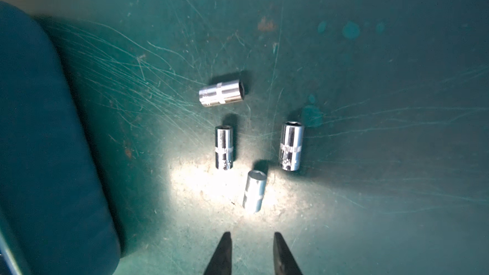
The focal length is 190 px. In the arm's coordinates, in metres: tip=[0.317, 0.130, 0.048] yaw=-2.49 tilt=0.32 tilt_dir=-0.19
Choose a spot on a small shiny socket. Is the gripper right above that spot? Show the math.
Small shiny socket: pixel (256, 181)
Where the gripper would land: (257, 214)
Offset right in the image ≈ -0.001 m
Offset up in the image ≈ 0.022 m
Image right, in the arm's axes = (cos(yaw), sin(yaw)) = (cos(-2.49), sin(-2.49)) = (-0.795, -0.606)
Image up, in the arm's axes = (-sin(yaw), cos(yaw)) = (0.606, -0.795)
Move = offset right × image right + offset up × image up = -0.001 × (-0.795, -0.606) + 0.022 × (0.606, -0.795) = (0.014, -0.017) m
Target = tip + move = (0.317, 0.130) + (0.014, -0.017) = (0.331, 0.113) m
Length of the move = √(0.014² + (-0.017)²) = 0.022 m
Lined up (within 0.02 m)? 0.022 ≥ 0.02, so no
